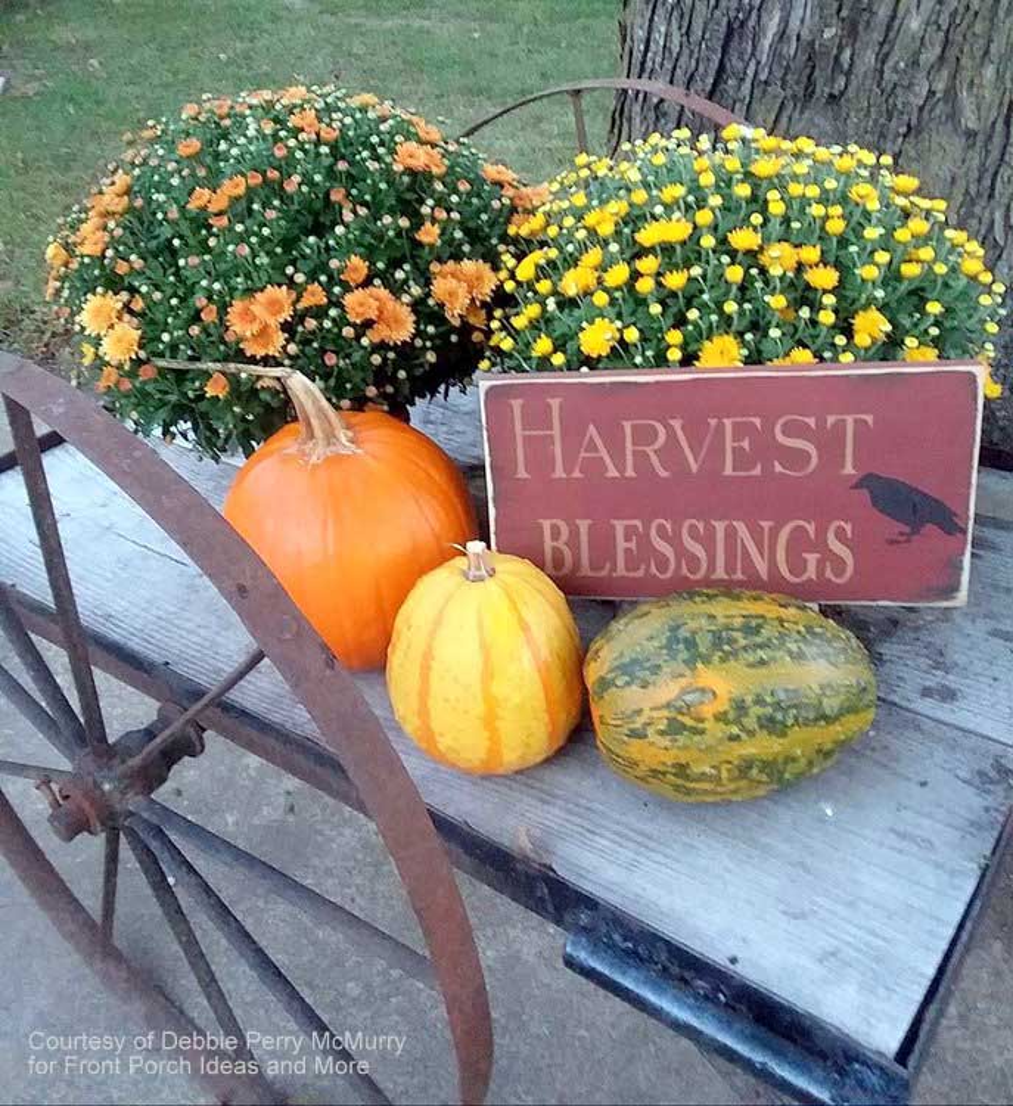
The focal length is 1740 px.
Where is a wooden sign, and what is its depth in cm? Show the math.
Location: (738, 478)
Edges: (490, 474), (972, 487)
Span in pixels = sqrt((972 - 490)^2 + (487 - 474)^2) = 482 px
Physical span: about 35.2 cm
Depth = focal length * physical span / span in pixels = 1740 * 35.2 / 482 = 127.1 cm
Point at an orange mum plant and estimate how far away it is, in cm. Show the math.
Location: (280, 260)
Edges: (59, 304), (541, 198)
Span in pixels = sqrt((541 - 59)^2 + (304 - 198)^2) = 494 px
Physical span: about 41.4 cm
Depth = focal length * physical span / span in pixels = 1740 * 41.4 / 494 = 145.8 cm
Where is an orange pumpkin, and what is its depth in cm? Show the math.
Location: (348, 518)
Edges: (304, 376), (381, 665)
Span in pixels = sqrt((381 - 304)^2 + (665 - 376)^2) = 299 px
Physical span: about 23.0 cm
Depth = focal length * physical span / span in pixels = 1740 * 23.0 / 299 = 133.8 cm
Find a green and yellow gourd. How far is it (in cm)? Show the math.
Location: (726, 693)
Edges: (590, 699), (873, 687)
Span in pixels = sqrt((873 - 590)^2 + (699 - 687)^2) = 283 px
Physical span: about 19.4 cm
Depth = focal length * physical span / span in pixels = 1740 * 19.4 / 283 = 119.3 cm
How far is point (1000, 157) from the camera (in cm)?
166.0
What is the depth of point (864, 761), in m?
1.249
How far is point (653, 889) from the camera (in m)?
1.175
